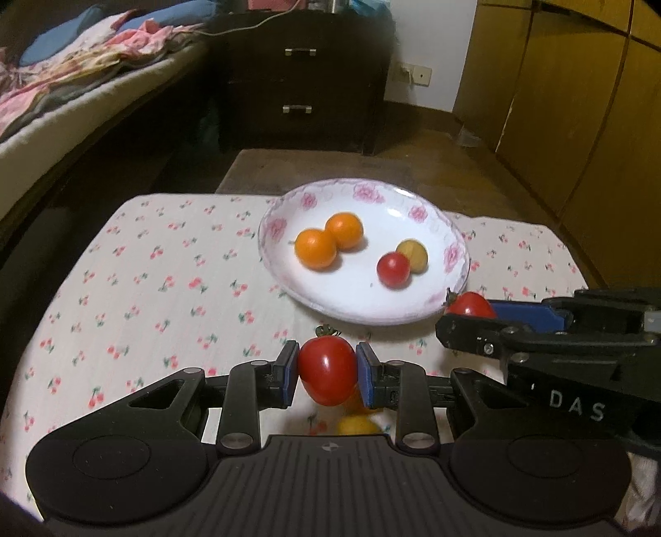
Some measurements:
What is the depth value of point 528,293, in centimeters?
27.5
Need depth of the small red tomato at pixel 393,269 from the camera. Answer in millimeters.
247
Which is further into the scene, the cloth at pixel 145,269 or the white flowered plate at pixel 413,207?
white flowered plate
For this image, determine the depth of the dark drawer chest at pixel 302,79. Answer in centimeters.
81.4
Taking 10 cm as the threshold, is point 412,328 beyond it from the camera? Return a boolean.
true
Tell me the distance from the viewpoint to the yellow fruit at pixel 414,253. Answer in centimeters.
26.0
